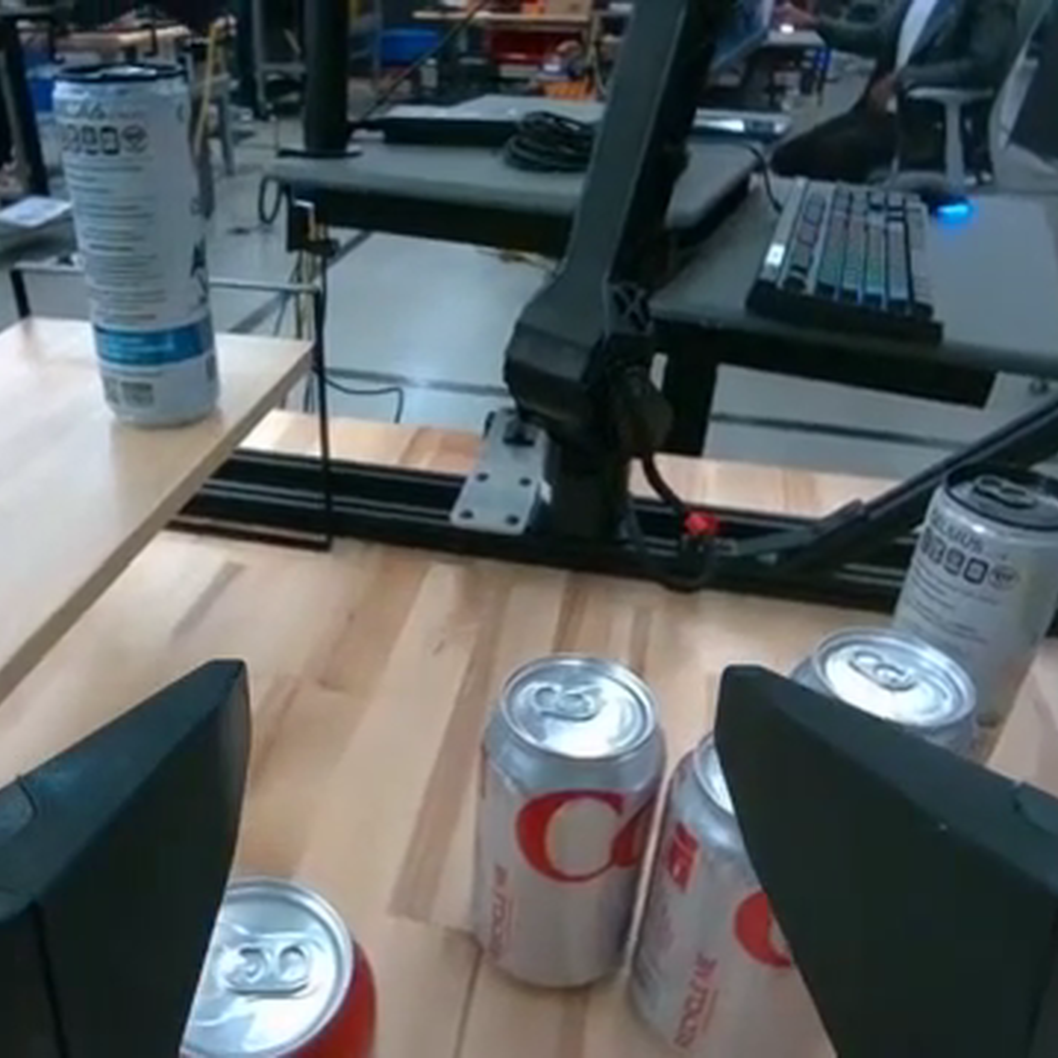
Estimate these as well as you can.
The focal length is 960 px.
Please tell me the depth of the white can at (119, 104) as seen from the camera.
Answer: around 39.1 centimeters
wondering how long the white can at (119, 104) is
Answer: around 15.6 centimeters
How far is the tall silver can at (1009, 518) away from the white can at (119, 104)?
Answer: around 39.8 centimeters
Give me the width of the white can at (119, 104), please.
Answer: around 5.6 centimeters
